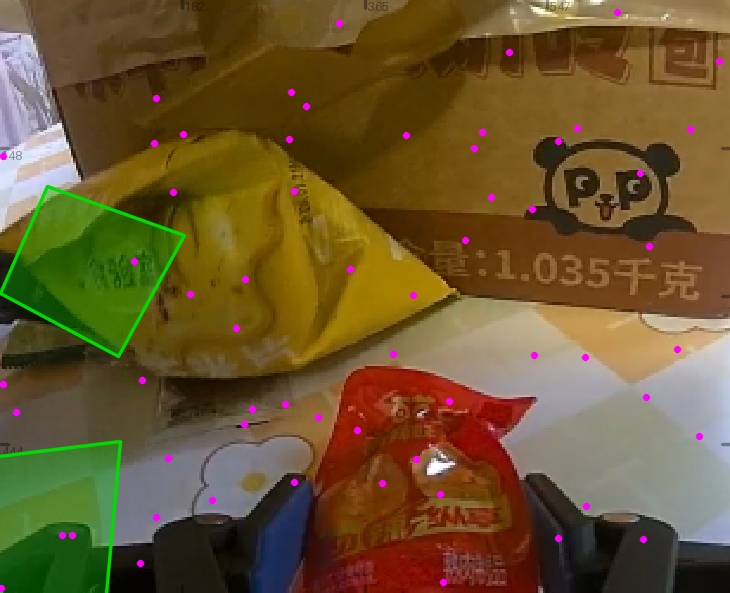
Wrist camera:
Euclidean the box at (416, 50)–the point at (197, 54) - 89 mm
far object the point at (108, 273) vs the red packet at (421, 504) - the point at (108, 273)
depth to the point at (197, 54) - 234 mm
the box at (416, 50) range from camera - 195 mm
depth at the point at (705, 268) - 206 mm
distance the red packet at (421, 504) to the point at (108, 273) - 119 mm
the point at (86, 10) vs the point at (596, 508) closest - the point at (596, 508)
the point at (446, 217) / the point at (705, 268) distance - 93 mm
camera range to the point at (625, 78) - 183 mm
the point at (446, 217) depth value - 235 mm
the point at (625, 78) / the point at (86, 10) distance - 210 mm
